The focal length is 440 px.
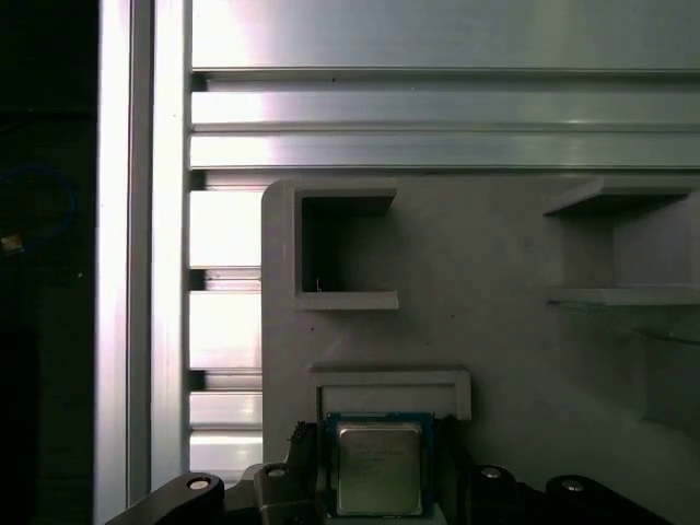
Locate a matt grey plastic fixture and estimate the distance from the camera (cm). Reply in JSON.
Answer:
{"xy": [493, 275], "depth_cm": 16.6}

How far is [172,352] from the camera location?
172mm

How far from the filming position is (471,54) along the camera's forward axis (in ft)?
0.575

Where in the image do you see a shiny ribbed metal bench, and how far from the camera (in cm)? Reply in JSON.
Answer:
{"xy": [439, 109], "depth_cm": 17.6}

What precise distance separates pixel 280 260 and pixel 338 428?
6.5 cm

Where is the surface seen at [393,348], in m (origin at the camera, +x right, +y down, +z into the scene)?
(0.017, 0.030, 0.165)

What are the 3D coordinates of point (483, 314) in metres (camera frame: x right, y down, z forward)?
(0.052, 0.018, 0.165)

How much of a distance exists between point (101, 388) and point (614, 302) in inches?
7.32

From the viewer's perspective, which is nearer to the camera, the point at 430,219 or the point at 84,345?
the point at 430,219

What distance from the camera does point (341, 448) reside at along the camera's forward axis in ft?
0.476

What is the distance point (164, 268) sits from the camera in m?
0.173

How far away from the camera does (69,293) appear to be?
103.0cm

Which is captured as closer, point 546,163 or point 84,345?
point 546,163

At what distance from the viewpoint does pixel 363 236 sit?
16.7 centimetres

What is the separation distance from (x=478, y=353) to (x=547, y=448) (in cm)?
4.5

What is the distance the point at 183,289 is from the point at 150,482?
0.079 metres

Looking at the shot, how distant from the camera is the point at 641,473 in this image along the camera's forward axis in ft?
0.537

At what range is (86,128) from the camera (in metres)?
1.042
